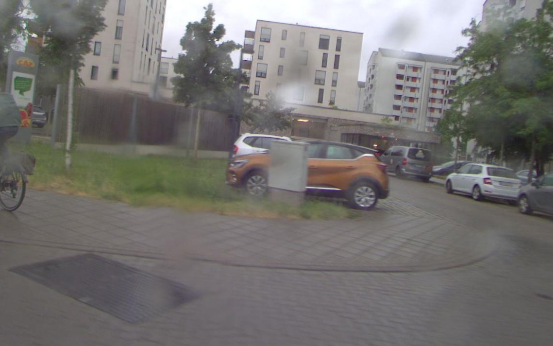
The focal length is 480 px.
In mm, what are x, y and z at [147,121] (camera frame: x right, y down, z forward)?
(-5974, -2280, 21626)

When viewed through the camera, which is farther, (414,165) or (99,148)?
(414,165)

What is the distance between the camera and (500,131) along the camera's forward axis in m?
25.3

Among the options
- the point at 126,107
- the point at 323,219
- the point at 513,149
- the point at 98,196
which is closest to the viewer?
the point at 98,196

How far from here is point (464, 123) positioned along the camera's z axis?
24.8m

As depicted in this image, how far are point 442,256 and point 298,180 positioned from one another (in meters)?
3.45

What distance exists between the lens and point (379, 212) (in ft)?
39.1

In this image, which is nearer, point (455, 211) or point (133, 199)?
point (133, 199)

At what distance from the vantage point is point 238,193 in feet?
37.9

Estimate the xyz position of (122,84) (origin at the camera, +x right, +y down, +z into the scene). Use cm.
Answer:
(-1867, -1020, 5621)

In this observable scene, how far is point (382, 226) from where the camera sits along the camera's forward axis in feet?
30.1

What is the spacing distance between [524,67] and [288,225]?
2441cm

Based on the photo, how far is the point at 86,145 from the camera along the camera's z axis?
18857 mm

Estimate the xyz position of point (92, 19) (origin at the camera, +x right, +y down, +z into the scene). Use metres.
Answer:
(-3.82, -3.07, 9.53)

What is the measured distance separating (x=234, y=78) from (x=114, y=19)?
33590mm

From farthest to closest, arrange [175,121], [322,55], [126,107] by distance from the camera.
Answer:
[322,55]
[175,121]
[126,107]

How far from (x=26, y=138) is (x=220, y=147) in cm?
2077

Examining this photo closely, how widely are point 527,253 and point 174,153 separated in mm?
17874

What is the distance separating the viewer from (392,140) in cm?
5356

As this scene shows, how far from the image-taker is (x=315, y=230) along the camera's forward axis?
7.94 m

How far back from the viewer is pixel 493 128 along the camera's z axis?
87.9 feet

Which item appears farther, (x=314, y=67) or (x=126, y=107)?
(x=314, y=67)

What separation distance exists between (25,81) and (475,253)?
15.1m
